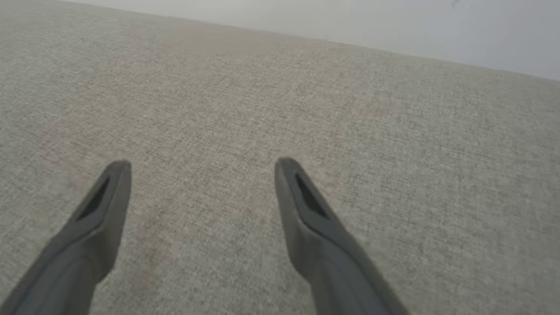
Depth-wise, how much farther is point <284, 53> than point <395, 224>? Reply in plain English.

Along the optical axis, point <284, 53> lies beyond point <395, 224> by 0.120 m.

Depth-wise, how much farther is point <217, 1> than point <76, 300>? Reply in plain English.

Along the optical axis, point <217, 1> lies beyond point <76, 300> by 0.407 m.

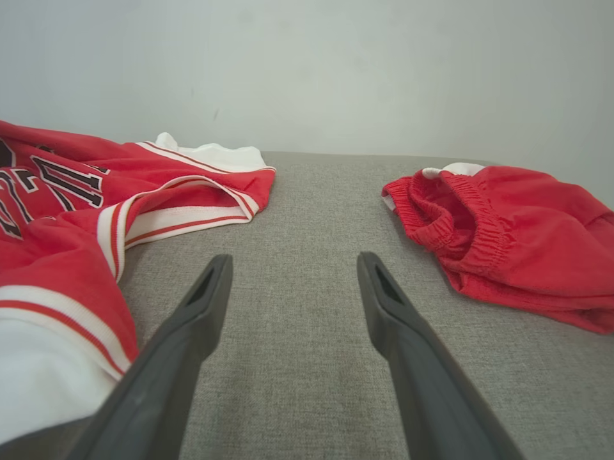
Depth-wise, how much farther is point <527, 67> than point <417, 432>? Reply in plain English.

Along the optical axis, point <527, 67> lies beyond point <417, 432> by 0.433 m.

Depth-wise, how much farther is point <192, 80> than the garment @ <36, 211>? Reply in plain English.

Along the optical axis, point <192, 80> lies beyond the garment @ <36, 211> by 0.306 m.

